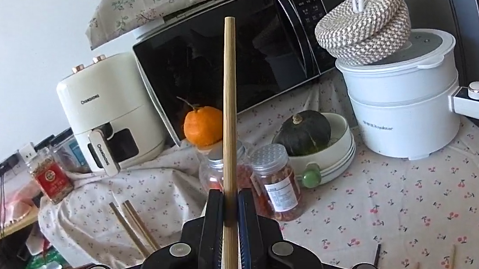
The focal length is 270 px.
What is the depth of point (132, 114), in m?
0.643
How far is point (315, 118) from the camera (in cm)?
47.2
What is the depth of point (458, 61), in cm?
42.3
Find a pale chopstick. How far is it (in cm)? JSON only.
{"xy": [231, 249], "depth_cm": 11.6}
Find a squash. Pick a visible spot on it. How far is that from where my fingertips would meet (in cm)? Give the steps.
Where the fingertips would meet: pixel (234, 202), depth ~ 12.9 cm
Squash: pixel (204, 121), depth ~ 47.9 cm
Ahead = object depth - fingertip depth = 47.9 - 12.9 = 35.0 cm
Right of the fingertips ~ -5.0 cm
Down from the fingertips ~ -4.8 cm
Straight-line distance = sqrt(ahead**2 + right**2 + down**2) = sqrt(35.0**2 + (-5.0)**2 + (-4.8)**2) = 35.7 cm
